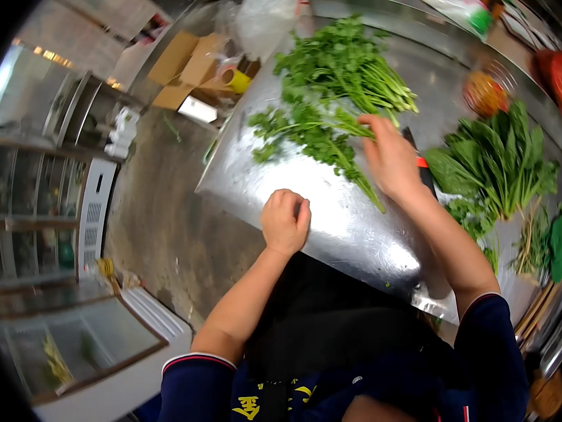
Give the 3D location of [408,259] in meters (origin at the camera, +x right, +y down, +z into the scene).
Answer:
(0.232, 0.089, 0.341)

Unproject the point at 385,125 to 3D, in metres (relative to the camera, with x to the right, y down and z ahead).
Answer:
(0.144, -0.120, 0.258)

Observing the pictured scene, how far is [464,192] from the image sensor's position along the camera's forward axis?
31.0 cm

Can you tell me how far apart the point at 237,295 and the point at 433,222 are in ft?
1.001

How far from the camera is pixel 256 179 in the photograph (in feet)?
1.434

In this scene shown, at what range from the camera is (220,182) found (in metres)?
0.462

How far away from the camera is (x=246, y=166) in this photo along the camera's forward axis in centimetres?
45.2

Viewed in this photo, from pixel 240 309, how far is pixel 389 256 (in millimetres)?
271

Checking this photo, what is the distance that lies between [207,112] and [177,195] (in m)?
0.642

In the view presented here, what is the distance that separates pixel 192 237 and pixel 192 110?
0.785m

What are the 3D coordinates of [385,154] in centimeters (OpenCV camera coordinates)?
(13.4, -7.4, 24.9)

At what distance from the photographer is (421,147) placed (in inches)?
13.41

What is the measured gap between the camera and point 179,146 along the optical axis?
142.6 centimetres

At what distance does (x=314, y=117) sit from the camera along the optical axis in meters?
0.313

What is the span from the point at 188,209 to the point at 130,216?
0.774 metres

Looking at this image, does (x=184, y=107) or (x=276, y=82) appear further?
(x=184, y=107)

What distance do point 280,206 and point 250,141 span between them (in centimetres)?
18.0

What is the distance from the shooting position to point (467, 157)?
0.892 ft

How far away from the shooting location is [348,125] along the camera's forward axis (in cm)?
30.3
